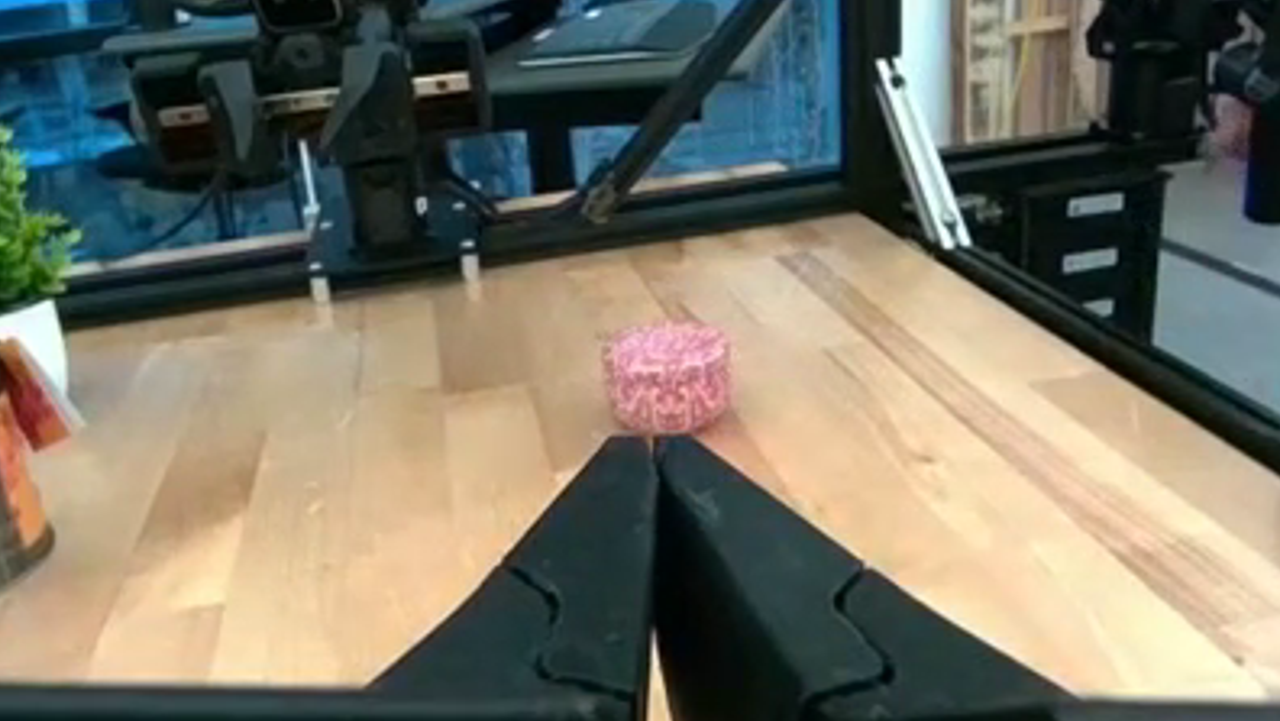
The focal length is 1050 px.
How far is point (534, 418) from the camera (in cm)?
54.5
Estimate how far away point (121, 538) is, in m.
0.479
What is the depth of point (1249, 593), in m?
0.361
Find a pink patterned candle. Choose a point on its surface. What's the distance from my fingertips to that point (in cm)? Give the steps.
Where the fingertips would meet: pixel (643, 482), depth ~ 11.0 cm
Pink patterned candle: pixel (670, 357), depth ~ 49.9 cm
Forward = object depth - fingertip depth = 49.9 - 11.0 = 38.9 cm
Right of the fingertips ~ 4.9 cm
Down from the fingertips ~ 0.8 cm
Total distance = sqrt(forward**2 + right**2 + down**2) = sqrt(38.9**2 + 4.9**2 + 0.8**2) = 39.2 cm
